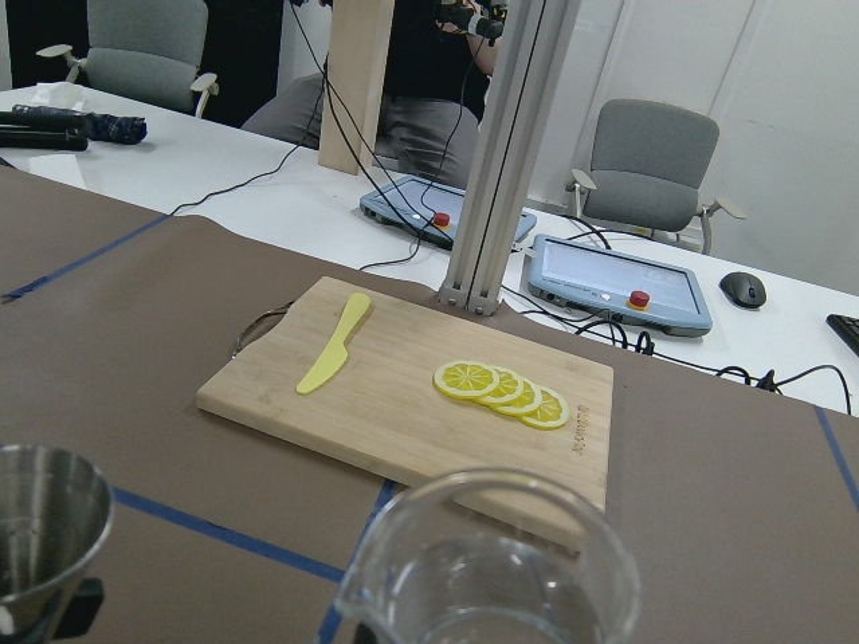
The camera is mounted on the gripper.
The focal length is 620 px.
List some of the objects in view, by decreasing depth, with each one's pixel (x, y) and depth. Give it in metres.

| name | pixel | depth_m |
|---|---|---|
| gray office chair | [149, 51] | 2.381 |
| gray office chair | [650, 161] | 2.235 |
| black computer mouse | [745, 290] | 1.143 |
| light blue control box | [563, 273] | 1.041 |
| yellow knife | [333, 356] | 0.561 |
| lemon slice | [510, 385] | 0.561 |
| lemon slice | [471, 380] | 0.561 |
| lemon slice | [530, 397] | 0.554 |
| lemon slice | [553, 411] | 0.552 |
| wooden cutting board | [383, 413] | 0.514 |

